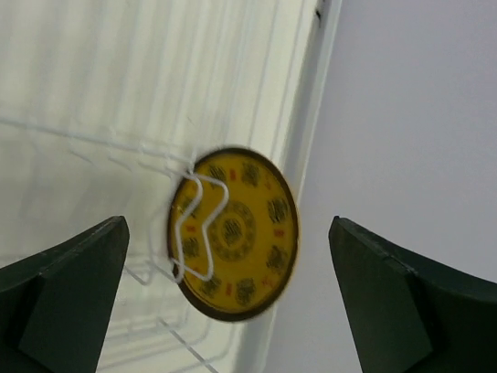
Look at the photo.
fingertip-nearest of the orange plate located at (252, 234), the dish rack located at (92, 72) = The orange plate.
